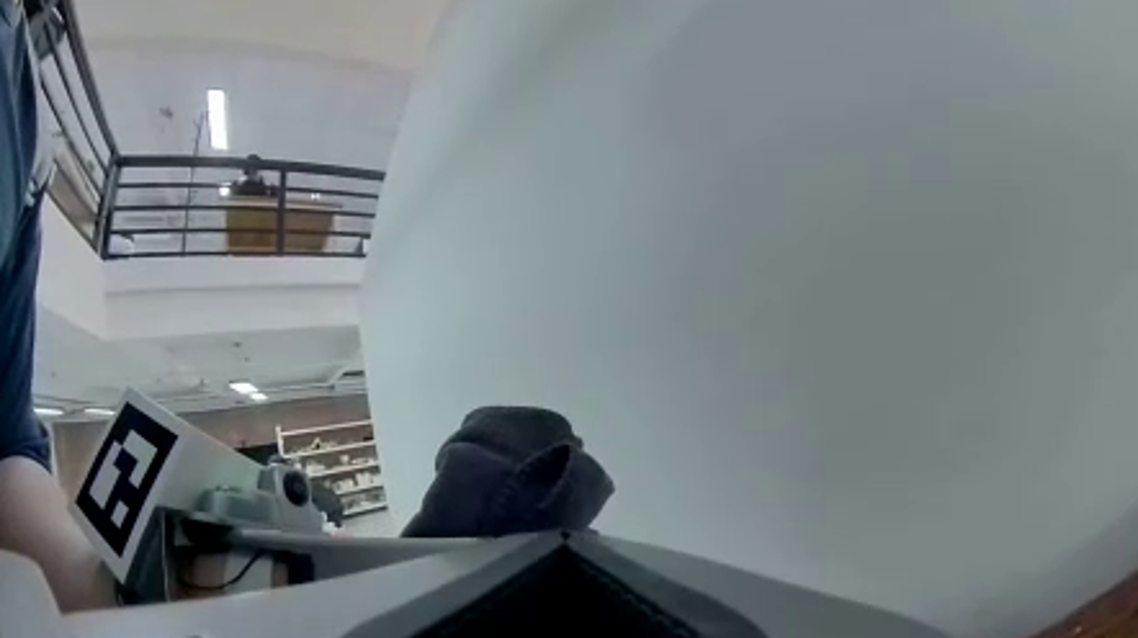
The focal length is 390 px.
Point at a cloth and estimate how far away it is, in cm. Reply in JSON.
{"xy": [505, 464], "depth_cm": 14.1}
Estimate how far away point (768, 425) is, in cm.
21.1
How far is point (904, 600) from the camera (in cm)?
14.8
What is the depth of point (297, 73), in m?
2.777
